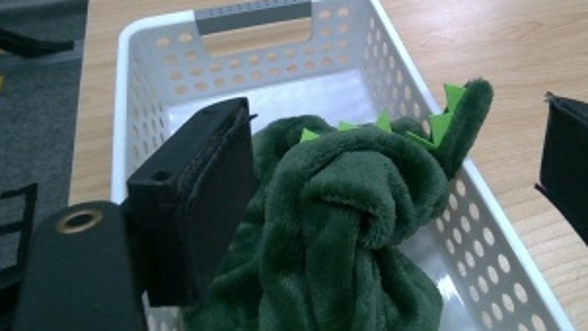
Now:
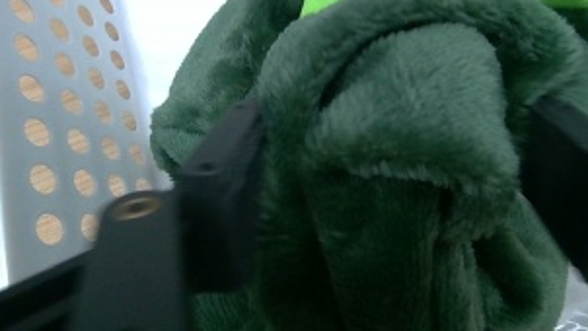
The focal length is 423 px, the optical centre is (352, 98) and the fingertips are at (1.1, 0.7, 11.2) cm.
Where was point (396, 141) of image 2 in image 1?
[342, 186]
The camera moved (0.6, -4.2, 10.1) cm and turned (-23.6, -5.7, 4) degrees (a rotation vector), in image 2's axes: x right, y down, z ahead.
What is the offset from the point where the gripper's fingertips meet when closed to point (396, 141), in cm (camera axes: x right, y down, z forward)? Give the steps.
Match in image 1: (342, 186)
Lens distortion: small
With the camera's turn undone = (342, 186) rotated by (23.6, 5.7, -4) degrees = (385, 8)
Parallax in y = 8 − 141 = -133 px
Pixels from centre = 8 − 98 = -90 px
Depth = (focal length × move down − pixels from centre × move ahead) ÷ parallax = (423 × (-4.2) − (-90) × 10.1) ÷ (-133) = (-1776.6 − (-909)) ÷ (-133) = -867.6 ÷ (-133) = 6.5 cm
Right of the camera = (x − centre x) × depth ÷ focal length = (396 − 352) × 6.5 ÷ 423 = 0.7 cm
Down from the camera = (y − centre y) × depth ÷ focal length = (141 − 98) × 6.5 ÷ 423 = 0.7 cm
Offset = (right, down, depth) − fingertips = (0.7, 0.7, 6.5) − (1.1, 0.7, 11.2) = (-0.4, 0.0, -4.7) cm
Between the fingers? maybe
